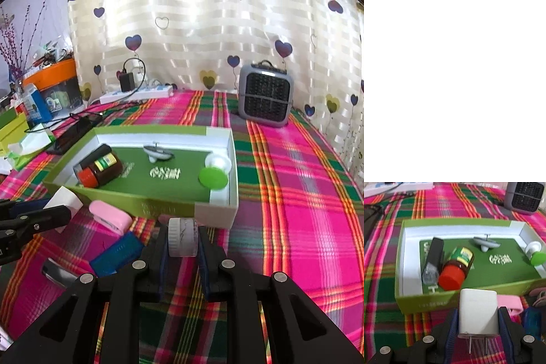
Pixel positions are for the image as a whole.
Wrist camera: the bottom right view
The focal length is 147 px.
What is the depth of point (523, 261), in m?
0.247
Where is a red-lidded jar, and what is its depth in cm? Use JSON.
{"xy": [457, 268], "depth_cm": 16.3}
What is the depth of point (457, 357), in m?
0.127
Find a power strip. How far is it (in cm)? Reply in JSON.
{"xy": [396, 186], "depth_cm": 35.4}
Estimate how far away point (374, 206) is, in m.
0.260
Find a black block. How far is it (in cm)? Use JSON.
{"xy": [433, 262], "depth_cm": 16.6}
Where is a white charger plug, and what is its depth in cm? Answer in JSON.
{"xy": [478, 314], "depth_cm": 11.0}
